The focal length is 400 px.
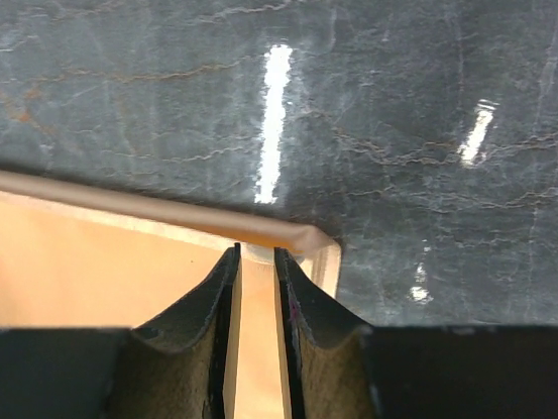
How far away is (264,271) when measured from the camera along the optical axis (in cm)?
17.9

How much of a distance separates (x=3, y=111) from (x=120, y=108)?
0.262 ft

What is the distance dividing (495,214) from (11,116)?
234 mm

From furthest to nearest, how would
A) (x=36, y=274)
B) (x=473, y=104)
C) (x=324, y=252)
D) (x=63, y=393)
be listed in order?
(x=36, y=274)
(x=324, y=252)
(x=473, y=104)
(x=63, y=393)

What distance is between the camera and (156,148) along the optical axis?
0.179 m

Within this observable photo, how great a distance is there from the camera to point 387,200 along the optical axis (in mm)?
153

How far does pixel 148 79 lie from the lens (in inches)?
6.56

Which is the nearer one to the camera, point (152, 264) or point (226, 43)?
point (226, 43)

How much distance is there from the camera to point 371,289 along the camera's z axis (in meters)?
0.171

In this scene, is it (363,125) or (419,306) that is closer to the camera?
(363,125)

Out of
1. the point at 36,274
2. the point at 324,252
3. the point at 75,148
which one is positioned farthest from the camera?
the point at 36,274

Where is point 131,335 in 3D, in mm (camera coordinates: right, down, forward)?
(-13, 11, 35)

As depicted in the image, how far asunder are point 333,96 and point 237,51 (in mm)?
41

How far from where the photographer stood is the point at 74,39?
17.1cm

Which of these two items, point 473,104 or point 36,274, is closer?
point 473,104

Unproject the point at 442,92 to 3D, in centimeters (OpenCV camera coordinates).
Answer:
(5.4, -3.9, 13.2)

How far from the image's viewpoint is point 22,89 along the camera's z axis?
19.3 cm

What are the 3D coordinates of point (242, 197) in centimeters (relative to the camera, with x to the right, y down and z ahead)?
(-1.6, -0.5, 17.4)

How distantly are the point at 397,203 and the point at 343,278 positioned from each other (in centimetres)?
4.2

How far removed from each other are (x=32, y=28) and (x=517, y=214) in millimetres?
219

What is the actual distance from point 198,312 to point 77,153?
149mm

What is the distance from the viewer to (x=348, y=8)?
13.1cm

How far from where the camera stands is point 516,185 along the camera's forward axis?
0.136m
